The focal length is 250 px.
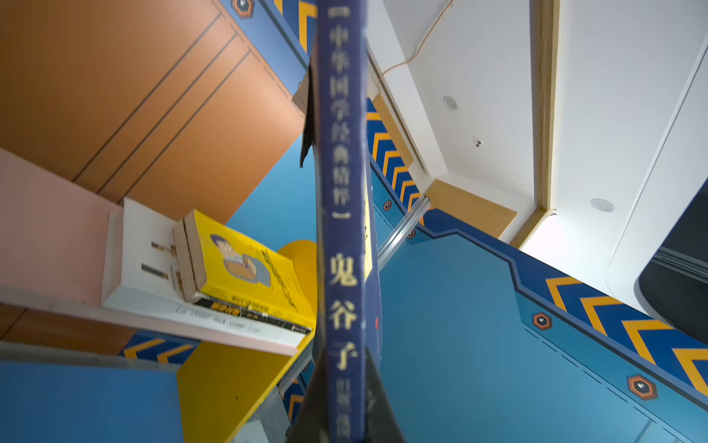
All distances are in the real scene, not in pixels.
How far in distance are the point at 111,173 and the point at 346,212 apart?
64.9 cm

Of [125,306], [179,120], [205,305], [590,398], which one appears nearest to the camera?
[125,306]

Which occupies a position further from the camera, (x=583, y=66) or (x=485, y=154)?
(x=485, y=154)

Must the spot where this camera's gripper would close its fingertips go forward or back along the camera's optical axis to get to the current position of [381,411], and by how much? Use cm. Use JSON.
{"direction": "back", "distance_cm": 3.2}

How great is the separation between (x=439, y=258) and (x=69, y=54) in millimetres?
1040

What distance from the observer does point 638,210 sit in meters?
1.662

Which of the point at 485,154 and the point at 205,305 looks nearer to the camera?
the point at 205,305

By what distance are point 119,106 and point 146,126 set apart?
48 mm

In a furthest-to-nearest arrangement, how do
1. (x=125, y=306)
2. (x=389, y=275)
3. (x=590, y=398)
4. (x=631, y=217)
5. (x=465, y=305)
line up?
(x=631, y=217) → (x=389, y=275) → (x=465, y=305) → (x=590, y=398) → (x=125, y=306)

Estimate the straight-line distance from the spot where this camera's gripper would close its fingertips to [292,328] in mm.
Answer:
310

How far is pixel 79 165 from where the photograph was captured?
0.463 meters

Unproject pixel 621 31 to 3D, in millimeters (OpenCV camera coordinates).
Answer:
(1206, -753, 1079)

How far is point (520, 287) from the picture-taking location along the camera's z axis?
29.51 inches

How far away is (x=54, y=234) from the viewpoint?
23.5 centimetres

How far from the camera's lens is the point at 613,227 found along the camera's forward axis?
6.300 feet

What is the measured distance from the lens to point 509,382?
0.660 meters

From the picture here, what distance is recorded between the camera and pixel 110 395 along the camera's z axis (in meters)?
0.410

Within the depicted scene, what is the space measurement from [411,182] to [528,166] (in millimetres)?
1658

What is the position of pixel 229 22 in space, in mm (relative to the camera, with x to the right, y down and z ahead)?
(-232, -367, 500)

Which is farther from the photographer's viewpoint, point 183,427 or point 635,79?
point 635,79

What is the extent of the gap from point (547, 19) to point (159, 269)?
70.37 inches

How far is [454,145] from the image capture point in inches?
100.28

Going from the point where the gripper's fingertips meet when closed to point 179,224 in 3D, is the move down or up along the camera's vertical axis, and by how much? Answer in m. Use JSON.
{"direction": "up", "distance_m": 0.042}

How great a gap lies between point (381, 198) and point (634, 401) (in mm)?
777

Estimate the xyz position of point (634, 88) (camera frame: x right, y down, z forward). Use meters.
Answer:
(1.398, -0.580, 1.195)

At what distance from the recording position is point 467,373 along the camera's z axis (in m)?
0.718

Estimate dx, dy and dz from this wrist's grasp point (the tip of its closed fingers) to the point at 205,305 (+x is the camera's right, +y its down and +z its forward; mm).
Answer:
(-150, 38, 174)
